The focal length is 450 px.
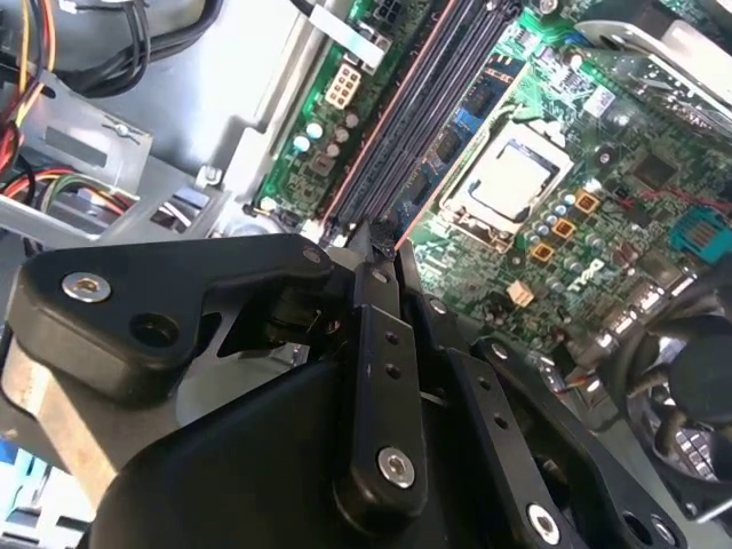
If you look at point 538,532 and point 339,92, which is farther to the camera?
point 339,92

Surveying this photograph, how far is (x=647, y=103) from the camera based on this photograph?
0.766 ft

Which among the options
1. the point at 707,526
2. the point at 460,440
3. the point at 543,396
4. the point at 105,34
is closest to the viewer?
the point at 460,440

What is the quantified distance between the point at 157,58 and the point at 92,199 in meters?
0.09

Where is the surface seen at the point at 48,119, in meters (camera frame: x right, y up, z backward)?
(-0.138, 0.067, -0.195)

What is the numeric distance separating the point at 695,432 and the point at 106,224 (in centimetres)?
31.8

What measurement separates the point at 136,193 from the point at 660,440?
0.906ft

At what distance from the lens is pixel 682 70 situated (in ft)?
0.53

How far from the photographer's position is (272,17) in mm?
228

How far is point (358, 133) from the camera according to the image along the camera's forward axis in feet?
0.78

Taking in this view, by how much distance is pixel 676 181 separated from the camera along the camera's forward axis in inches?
10.06

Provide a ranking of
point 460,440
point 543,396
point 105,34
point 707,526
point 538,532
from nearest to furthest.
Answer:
point 538,532, point 460,440, point 543,396, point 707,526, point 105,34

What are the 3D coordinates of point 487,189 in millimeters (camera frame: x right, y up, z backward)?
(69, 47, -252)

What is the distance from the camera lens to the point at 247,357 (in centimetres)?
10.3

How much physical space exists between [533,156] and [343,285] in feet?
0.56

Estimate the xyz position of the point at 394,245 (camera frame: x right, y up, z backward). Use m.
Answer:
(0.010, 0.009, -0.150)

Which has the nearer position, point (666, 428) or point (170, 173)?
point (666, 428)

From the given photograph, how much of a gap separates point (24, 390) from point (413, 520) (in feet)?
0.20

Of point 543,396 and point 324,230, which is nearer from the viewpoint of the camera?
point 543,396

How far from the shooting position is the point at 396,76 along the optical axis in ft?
0.73

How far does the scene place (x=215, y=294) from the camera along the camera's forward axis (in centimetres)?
8.6

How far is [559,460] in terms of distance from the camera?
9.3 cm

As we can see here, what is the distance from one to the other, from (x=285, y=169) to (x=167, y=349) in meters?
0.20
